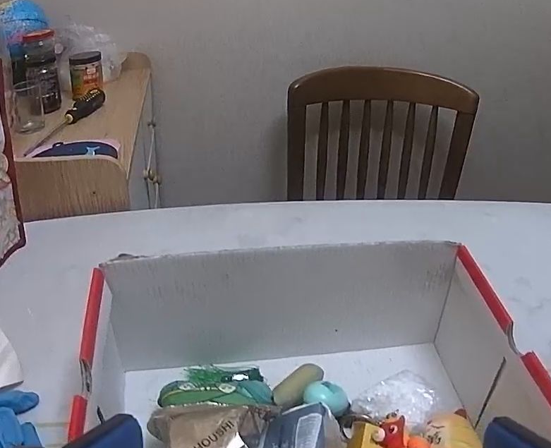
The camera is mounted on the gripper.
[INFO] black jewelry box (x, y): no black jewelry box visible
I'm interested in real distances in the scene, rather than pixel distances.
[INFO] the spot at pixel [17, 207] distance from the spot at pixel [427, 415]: 0.459 m
[INFO] distance between the red box at [531, 373] and the spot at pixel [164, 182]: 1.104 m
[INFO] nearest pick (the spot at pixel [525, 213], the spot at pixel [200, 418]): the spot at pixel [200, 418]
